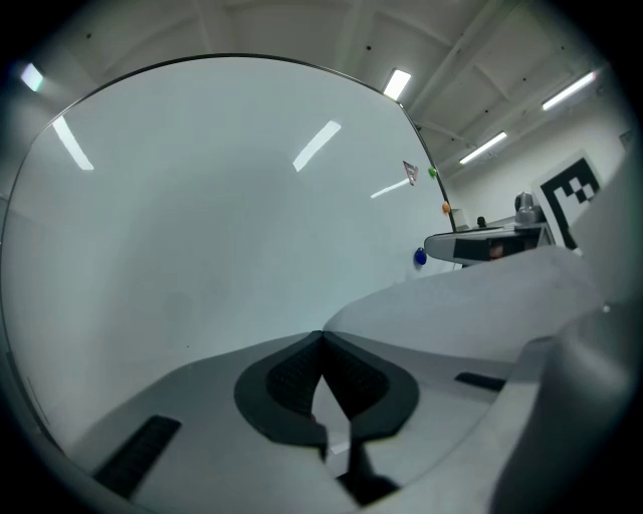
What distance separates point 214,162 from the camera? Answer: about 125 mm
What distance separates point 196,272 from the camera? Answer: about 111 mm
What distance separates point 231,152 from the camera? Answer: about 133 mm
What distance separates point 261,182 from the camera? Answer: about 144 mm
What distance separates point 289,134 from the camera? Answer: about 164 mm
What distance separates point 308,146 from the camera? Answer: about 173 mm
